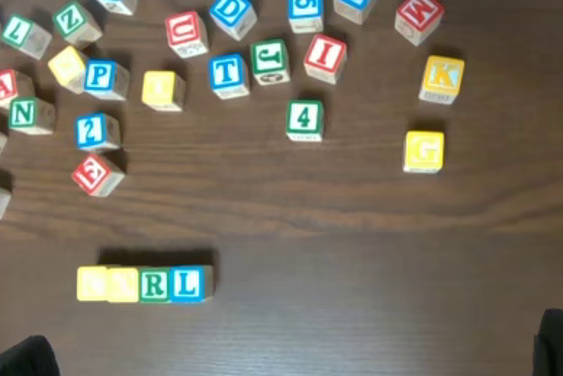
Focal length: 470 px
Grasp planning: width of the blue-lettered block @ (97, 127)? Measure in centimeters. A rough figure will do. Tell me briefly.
A gripper closing on the blue-lettered block @ (97, 127) needs an opening of about 4 centimeters.
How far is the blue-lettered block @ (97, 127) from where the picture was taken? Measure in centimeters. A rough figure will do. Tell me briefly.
The z-distance from the camera to the blue-lettered block @ (97, 127) is 44 centimeters.
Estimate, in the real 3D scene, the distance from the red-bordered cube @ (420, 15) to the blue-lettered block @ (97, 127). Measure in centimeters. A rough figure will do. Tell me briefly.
The 3D distance between the red-bordered cube @ (420, 15) and the blue-lettered block @ (97, 127) comes to 31 centimeters.
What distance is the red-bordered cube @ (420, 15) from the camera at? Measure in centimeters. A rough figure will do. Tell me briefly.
Seen from the camera, the red-bordered cube @ (420, 15) lies at a depth of 41 centimeters.
